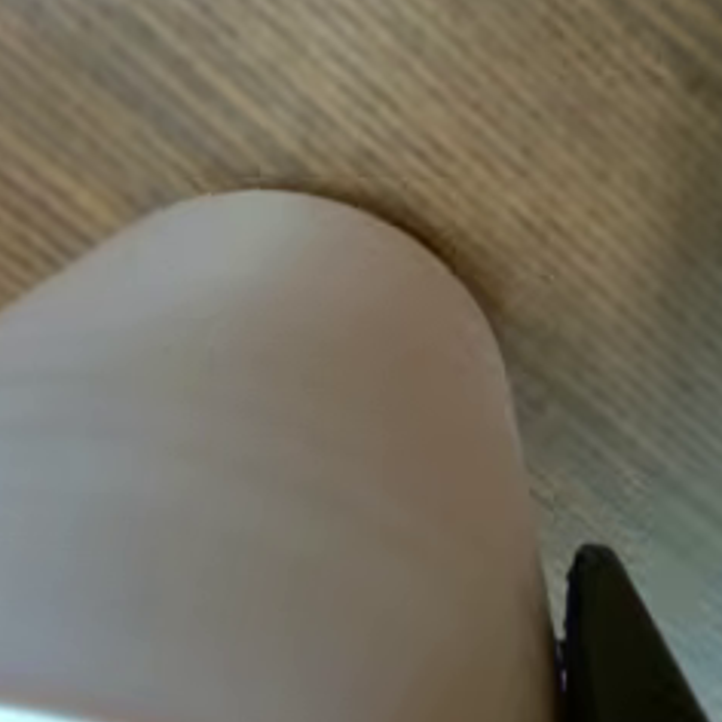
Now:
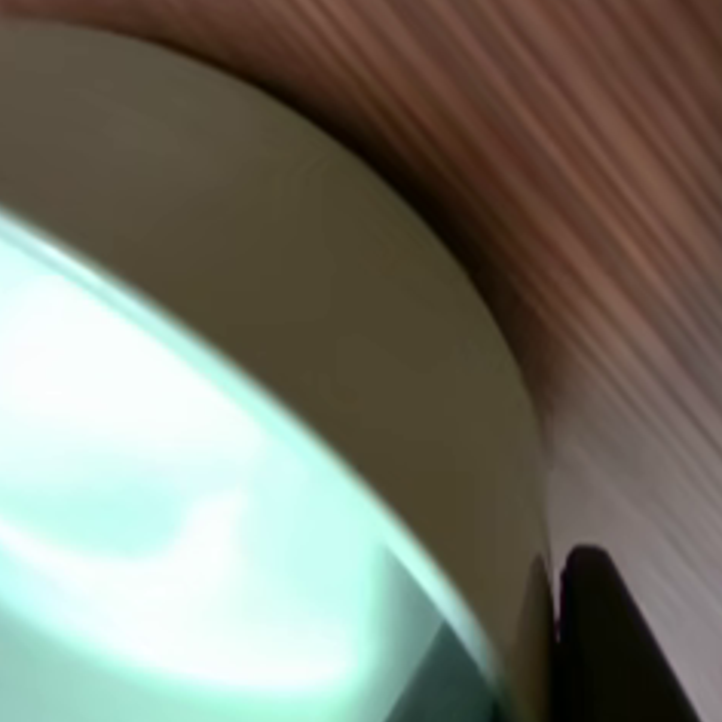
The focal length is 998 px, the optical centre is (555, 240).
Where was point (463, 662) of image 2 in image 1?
on the gripper
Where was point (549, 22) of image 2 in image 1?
out of view
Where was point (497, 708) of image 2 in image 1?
on the gripper
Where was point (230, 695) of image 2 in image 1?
out of view
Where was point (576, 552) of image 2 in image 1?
on the gripper
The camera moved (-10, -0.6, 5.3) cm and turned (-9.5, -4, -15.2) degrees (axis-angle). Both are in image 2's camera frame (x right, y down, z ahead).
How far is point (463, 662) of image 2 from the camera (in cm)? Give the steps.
In image 1: it moves with the camera, so can't triangulate
Estimated depth ≈ 6.9 cm
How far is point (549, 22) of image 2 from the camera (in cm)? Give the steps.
In image 1: out of view, so can't triangulate
Estimated depth ≈ 9.3 cm
